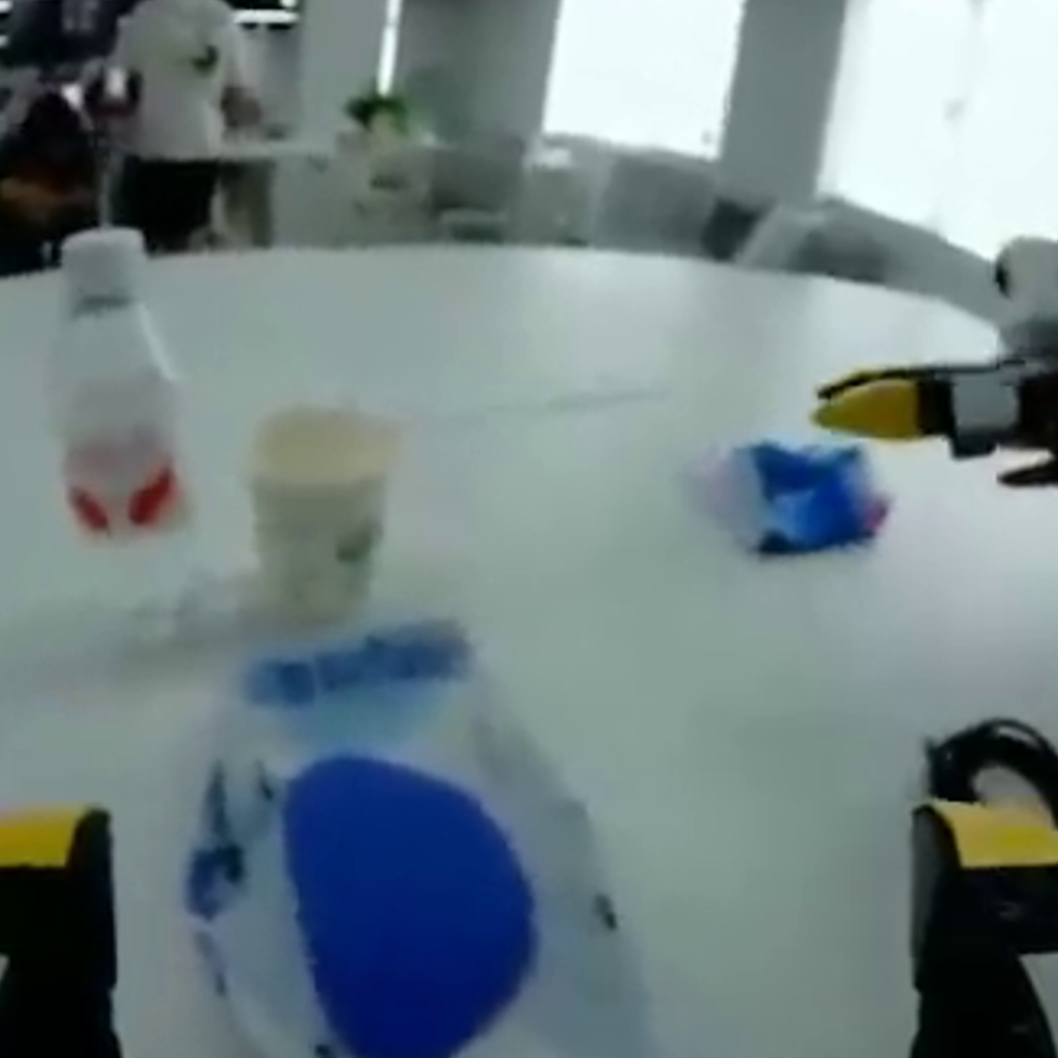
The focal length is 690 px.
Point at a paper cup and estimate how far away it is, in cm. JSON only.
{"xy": [319, 504], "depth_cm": 26.7}
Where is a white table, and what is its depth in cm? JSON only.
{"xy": [741, 738], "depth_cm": 27.9}
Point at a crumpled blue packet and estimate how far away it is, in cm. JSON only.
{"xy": [799, 494], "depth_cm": 44.5}
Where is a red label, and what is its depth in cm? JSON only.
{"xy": [147, 504], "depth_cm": 24.2}
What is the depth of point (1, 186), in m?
1.573
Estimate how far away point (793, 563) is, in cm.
40.2
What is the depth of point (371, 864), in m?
0.197
